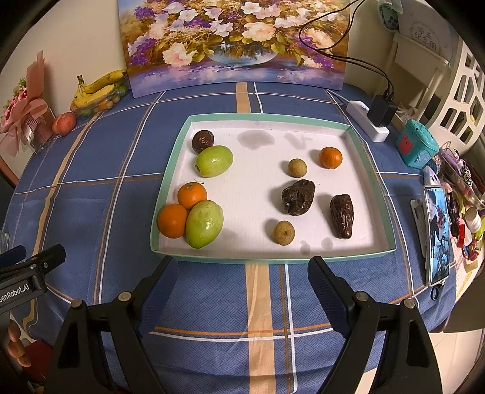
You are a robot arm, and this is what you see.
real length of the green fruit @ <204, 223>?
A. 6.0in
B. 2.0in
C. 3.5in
B
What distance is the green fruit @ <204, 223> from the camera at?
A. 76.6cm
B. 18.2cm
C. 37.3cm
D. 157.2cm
B
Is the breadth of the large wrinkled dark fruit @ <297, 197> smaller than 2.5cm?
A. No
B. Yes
A
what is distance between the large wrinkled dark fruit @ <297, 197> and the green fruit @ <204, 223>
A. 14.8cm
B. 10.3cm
B
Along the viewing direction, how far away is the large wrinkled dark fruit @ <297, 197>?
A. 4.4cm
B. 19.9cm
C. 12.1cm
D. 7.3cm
B
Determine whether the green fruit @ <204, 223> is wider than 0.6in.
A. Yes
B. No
A
